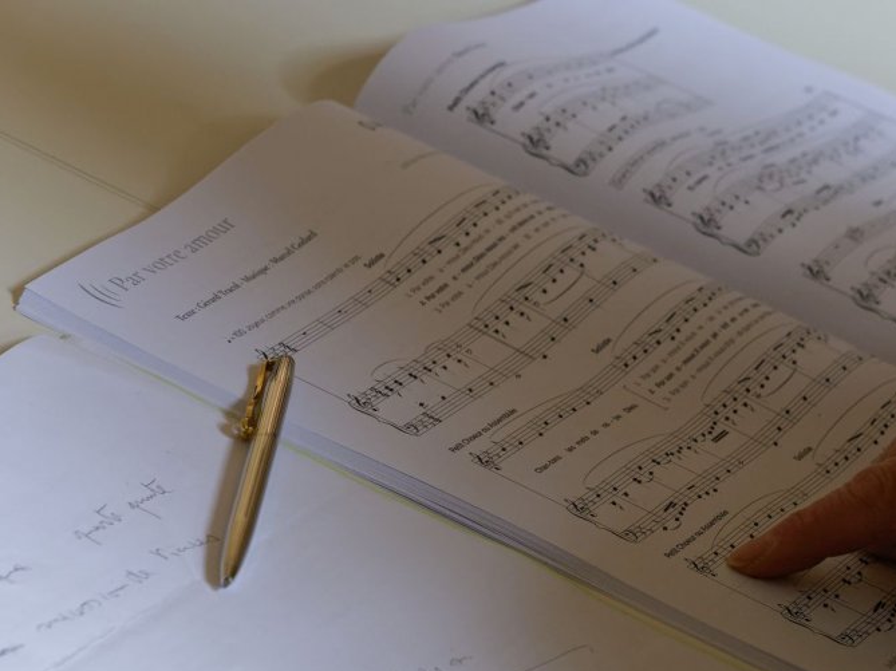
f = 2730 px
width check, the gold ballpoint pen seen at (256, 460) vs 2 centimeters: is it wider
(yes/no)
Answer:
no
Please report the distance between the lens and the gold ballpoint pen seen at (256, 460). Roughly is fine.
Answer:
97 centimeters
